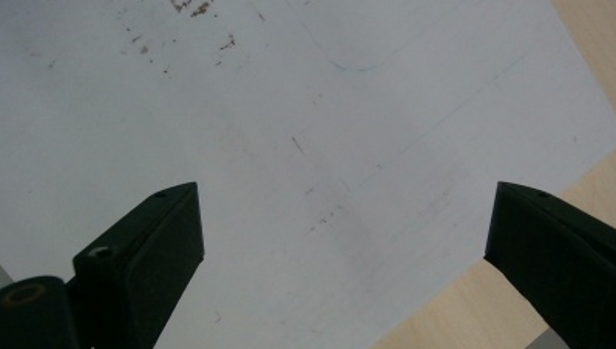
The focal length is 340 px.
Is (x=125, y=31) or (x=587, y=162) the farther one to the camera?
(x=587, y=162)

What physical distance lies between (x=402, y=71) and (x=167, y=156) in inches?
8.06

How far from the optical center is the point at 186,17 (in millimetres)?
265

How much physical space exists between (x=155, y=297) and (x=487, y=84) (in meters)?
0.311

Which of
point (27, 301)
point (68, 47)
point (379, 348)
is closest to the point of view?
point (27, 301)

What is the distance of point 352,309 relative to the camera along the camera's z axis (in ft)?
0.929

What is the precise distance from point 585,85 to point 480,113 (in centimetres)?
10.7

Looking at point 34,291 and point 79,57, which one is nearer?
point 34,291

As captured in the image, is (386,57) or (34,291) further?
(386,57)

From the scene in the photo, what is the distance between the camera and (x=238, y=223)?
0.891ft

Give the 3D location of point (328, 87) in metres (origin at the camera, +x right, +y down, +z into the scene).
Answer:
(0.017, -0.072, 0.277)

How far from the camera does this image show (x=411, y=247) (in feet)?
0.944

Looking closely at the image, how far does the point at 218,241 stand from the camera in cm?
27.0

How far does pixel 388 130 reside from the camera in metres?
0.284

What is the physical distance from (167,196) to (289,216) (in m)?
0.195

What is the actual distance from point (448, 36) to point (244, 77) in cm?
17.8

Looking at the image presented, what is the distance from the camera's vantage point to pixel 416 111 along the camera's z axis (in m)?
0.286

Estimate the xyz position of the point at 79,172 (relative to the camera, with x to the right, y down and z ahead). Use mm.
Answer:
(-175, -2, 258)

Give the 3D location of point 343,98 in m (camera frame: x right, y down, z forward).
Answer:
(0.030, -0.063, 0.279)

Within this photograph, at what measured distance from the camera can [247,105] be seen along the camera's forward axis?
271 millimetres

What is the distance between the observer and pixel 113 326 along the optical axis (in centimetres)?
6.2

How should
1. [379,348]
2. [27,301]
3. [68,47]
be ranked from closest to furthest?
1. [27,301]
2. [68,47]
3. [379,348]

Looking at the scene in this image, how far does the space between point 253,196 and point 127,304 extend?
0.212 m
